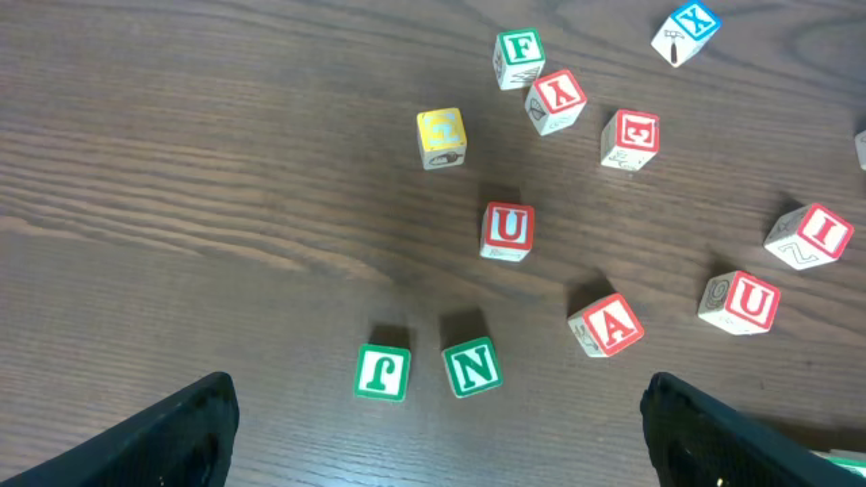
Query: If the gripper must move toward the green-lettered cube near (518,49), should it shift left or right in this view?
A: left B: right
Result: B
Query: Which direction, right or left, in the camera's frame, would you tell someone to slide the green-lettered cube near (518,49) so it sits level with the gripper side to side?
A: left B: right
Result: A
